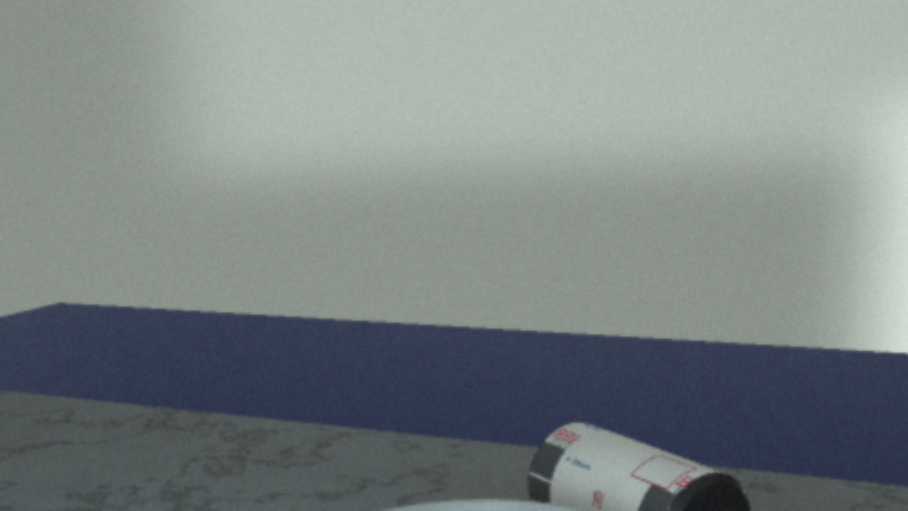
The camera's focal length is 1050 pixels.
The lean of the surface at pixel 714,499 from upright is 0°.
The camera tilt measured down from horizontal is 8°.
